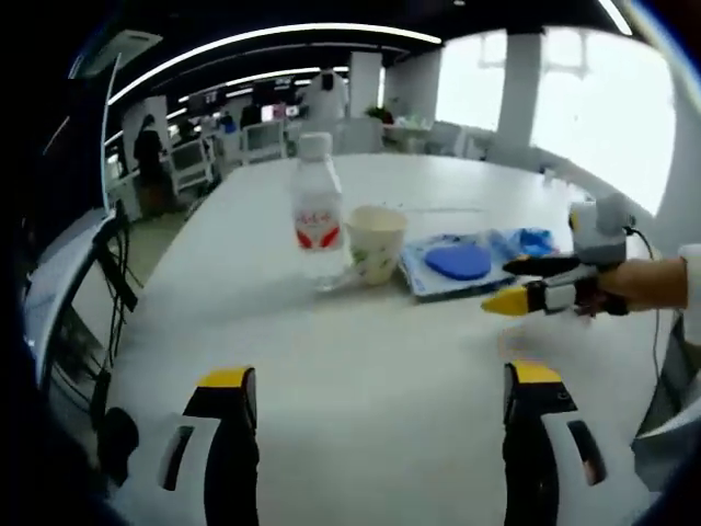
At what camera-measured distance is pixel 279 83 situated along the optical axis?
2.150 m

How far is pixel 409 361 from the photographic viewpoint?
21.0cm

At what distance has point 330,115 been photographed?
194.3 cm

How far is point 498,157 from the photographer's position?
2571 mm

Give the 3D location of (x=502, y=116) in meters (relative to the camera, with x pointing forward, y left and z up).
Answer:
(2.283, -1.728, 2.056)

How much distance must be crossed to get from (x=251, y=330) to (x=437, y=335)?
0.202 m

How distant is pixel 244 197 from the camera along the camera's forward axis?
52.1cm

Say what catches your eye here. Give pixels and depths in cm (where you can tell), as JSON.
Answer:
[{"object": "paper cup", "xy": [376, 243], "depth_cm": 24.7}, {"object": "white counter", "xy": [363, 362], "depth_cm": 20.7}, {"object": "small blue pouch", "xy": [533, 241], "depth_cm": 37.7}, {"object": "water bottle", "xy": [317, 219]}]

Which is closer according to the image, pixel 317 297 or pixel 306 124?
pixel 317 297

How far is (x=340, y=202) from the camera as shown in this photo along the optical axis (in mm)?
224

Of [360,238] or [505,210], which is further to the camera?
[505,210]

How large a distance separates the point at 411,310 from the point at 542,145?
2.889 metres

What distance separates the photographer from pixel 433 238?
0.379 metres

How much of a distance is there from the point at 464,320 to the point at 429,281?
0.070 metres

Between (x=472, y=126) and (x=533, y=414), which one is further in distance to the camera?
(x=472, y=126)

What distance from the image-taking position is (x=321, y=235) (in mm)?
225

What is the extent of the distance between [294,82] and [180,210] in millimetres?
2312

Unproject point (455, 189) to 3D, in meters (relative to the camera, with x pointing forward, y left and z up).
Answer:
(0.621, -0.236, 0.233)
